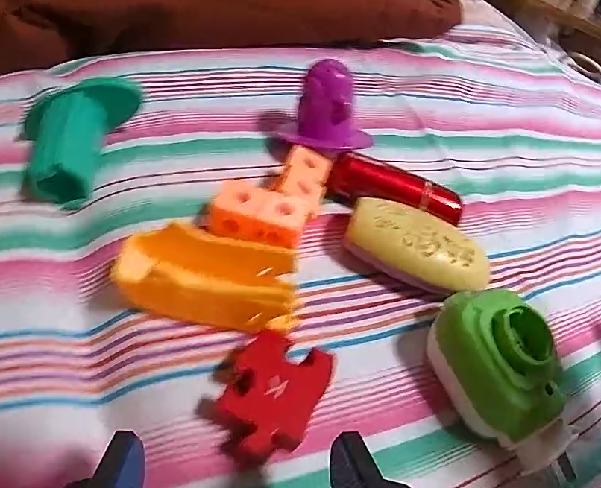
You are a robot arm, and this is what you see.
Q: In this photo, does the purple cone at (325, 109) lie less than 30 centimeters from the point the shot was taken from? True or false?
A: True.
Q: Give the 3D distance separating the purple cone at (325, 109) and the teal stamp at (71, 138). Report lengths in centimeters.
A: Approximately 12.9 centimeters.
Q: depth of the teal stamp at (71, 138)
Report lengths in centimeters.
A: Approximately 19.7 centimeters.
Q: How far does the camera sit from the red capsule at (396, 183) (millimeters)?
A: Approximately 229 millimeters.
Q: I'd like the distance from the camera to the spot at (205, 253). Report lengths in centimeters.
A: Approximately 16.8 centimeters.
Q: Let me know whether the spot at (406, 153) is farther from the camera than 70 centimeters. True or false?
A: False.
